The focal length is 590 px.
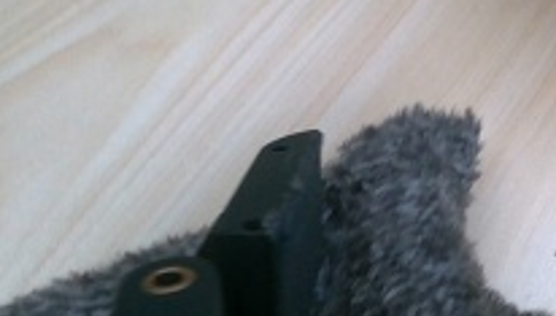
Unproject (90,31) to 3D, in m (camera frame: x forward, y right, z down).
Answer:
(0.184, -0.054, -0.037)

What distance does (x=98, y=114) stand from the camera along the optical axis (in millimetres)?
170

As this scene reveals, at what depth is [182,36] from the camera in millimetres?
184

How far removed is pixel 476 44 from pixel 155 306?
0.498ft

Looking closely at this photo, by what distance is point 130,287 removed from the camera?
0.067 m

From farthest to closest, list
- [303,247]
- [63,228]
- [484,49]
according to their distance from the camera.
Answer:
[484,49]
[63,228]
[303,247]

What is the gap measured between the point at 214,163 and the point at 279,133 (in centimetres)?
1.9

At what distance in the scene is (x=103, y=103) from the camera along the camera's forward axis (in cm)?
17.2

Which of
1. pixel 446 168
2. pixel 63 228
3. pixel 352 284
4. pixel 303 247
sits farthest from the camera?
pixel 63 228

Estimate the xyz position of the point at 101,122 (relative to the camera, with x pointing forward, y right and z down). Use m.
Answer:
(0.169, -0.046, -0.010)

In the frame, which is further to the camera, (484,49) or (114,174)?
(484,49)

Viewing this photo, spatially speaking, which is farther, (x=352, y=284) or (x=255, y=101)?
(x=255, y=101)

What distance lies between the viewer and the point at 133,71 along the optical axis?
177 mm

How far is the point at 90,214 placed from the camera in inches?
6.12

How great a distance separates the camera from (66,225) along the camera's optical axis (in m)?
0.154

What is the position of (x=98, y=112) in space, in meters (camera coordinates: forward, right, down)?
(0.170, -0.047, -0.013)

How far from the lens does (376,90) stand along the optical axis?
6.87 inches

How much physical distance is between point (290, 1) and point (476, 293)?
0.398 feet

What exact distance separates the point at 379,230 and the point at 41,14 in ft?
0.420

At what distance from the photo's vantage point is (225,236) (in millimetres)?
72

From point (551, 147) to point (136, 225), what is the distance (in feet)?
0.385

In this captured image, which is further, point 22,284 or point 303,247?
point 22,284

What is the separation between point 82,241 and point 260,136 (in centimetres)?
5.1
